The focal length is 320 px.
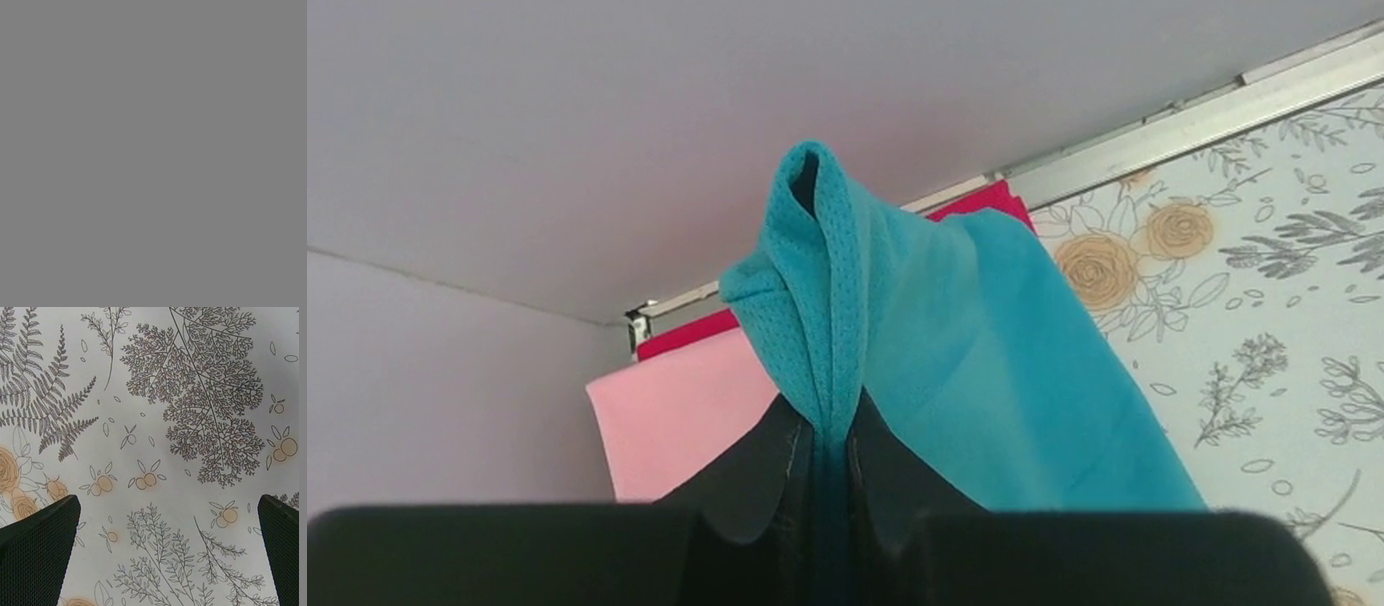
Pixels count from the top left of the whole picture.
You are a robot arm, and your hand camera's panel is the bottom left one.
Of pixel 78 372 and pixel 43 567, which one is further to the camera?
pixel 78 372

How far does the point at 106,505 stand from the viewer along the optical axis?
0.24 meters

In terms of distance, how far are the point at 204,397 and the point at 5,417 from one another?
0.530 ft

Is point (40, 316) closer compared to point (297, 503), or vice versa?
point (297, 503)

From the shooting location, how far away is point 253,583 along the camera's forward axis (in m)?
0.21

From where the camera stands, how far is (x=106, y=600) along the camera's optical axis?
0.26m

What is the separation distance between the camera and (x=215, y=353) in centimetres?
19.4

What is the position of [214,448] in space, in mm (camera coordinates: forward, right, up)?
(206, 43, 5)

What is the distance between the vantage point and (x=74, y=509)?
144mm

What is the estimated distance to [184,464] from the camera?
0.21 meters

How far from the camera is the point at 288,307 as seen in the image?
175mm

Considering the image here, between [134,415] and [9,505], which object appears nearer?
[134,415]

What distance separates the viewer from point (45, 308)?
228mm

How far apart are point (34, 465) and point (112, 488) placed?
0.232 ft

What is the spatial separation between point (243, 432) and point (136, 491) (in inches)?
3.44

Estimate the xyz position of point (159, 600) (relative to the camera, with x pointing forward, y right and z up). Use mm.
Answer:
(244, 8, -112)

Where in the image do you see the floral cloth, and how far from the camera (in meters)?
(171, 466), 0.219 meters

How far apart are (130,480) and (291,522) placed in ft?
0.46
